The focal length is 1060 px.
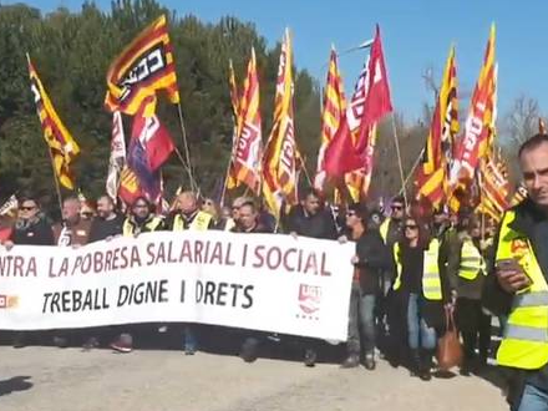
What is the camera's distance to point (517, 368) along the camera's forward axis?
417 centimetres

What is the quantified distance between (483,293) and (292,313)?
7.31 meters

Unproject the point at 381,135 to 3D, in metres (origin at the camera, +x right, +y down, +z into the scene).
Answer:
(4.86, -3.18, 48.20)

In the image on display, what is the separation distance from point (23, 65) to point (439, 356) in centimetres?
3104

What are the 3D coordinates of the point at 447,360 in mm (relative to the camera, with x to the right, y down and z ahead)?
(1406, 1255, 8644)

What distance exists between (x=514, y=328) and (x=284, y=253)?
7.73 meters

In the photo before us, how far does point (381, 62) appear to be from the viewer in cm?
1559

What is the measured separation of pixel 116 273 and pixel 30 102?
26.3 metres

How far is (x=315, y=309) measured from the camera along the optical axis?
11.6m

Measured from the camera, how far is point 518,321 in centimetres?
420

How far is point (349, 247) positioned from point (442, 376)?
5.55 feet

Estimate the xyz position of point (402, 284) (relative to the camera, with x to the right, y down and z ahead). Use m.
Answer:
(1.39, 0.85, 11.52)

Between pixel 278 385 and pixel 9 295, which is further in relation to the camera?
pixel 9 295

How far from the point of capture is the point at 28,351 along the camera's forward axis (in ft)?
41.1

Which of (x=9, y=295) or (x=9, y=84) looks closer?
(x=9, y=295)

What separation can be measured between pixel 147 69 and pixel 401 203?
5332 millimetres

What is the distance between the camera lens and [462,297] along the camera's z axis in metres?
11.6

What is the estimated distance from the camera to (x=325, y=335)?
11.5 meters

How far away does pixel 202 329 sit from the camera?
1312cm

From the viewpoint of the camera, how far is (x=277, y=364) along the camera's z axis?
11.6m

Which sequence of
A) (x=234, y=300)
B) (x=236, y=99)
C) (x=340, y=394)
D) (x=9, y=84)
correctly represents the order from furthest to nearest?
(x=9, y=84) → (x=236, y=99) → (x=234, y=300) → (x=340, y=394)

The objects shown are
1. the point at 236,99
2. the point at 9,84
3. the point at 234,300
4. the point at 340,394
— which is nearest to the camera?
the point at 340,394

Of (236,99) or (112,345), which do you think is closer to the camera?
(112,345)
